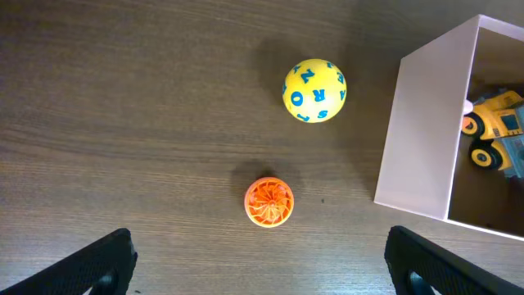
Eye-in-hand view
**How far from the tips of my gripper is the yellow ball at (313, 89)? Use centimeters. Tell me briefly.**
Estimated at 18.7 cm.

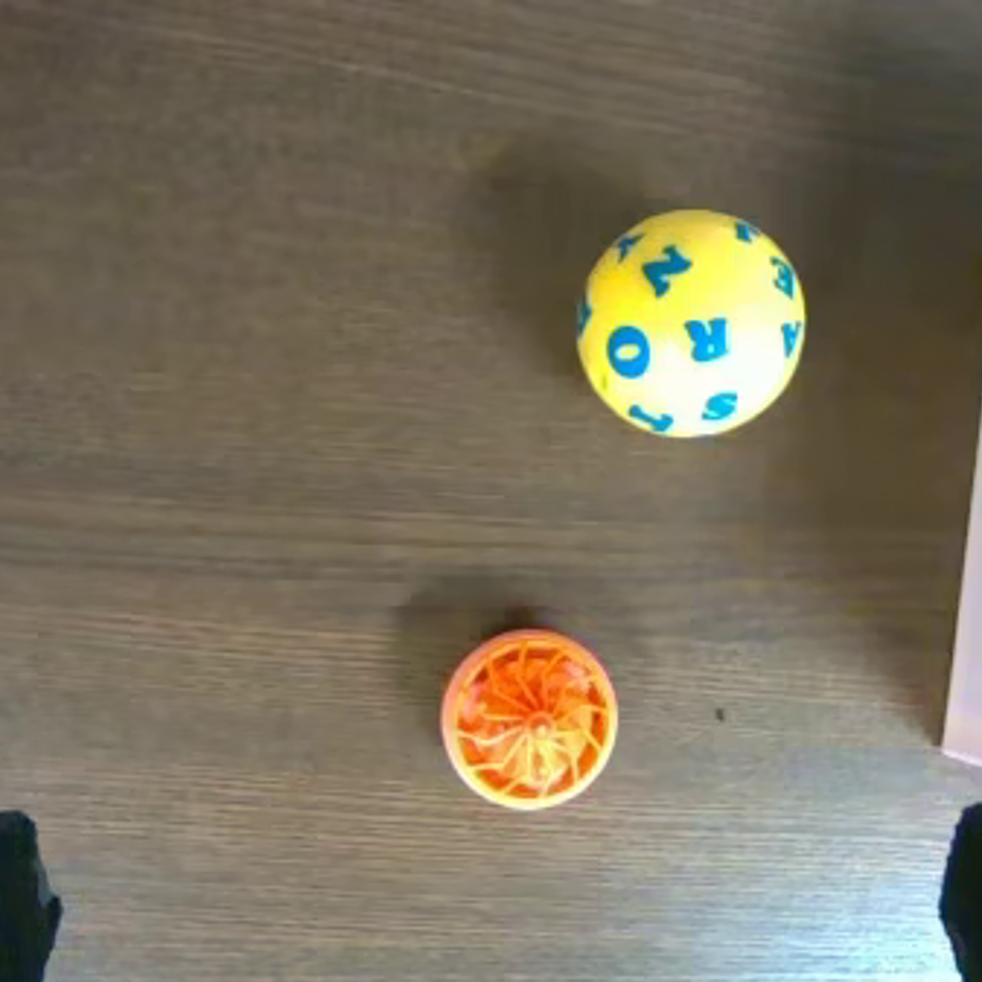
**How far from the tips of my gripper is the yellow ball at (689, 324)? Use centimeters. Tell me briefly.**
Estimated at 18.6 cm.

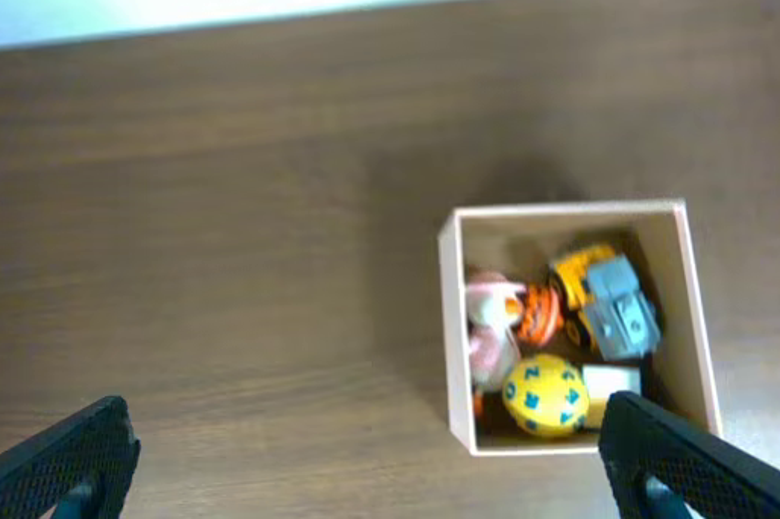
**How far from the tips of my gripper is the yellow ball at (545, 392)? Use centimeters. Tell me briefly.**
Estimated at 33.1 cm.

